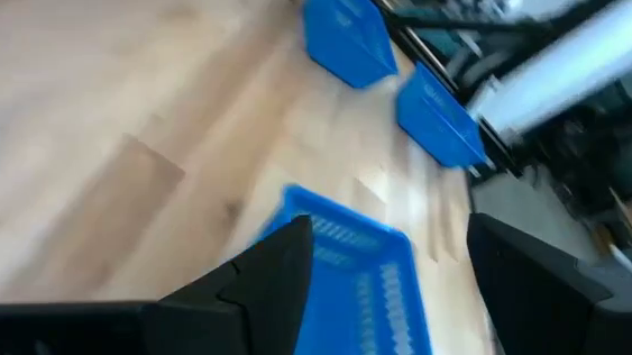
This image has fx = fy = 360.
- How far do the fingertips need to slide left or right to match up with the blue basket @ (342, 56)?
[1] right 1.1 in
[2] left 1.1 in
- [2] left 1.1 in
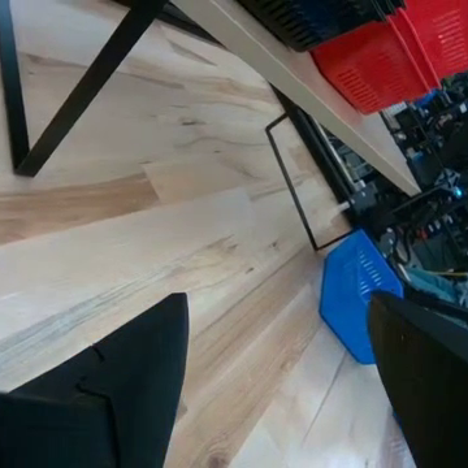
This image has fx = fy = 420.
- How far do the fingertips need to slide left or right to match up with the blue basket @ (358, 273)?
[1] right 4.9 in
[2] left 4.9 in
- [1] right 4.9 in
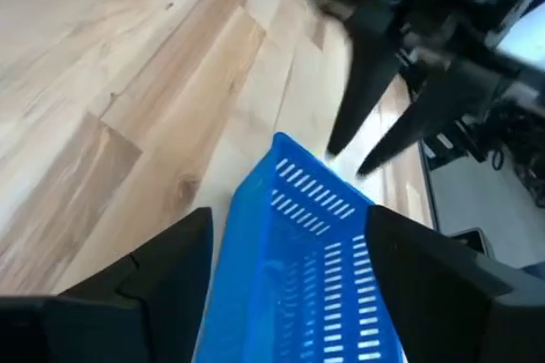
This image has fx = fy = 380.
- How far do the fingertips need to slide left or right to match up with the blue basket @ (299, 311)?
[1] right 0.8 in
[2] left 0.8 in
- [1] right 0.8 in
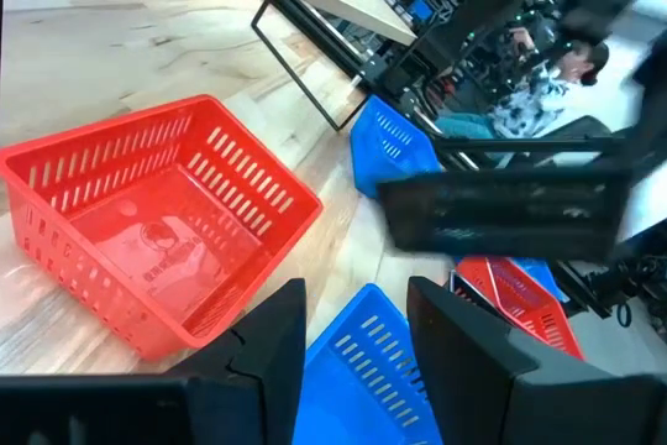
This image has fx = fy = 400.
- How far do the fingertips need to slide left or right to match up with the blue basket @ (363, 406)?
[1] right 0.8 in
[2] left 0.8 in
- [1] right 0.8 in
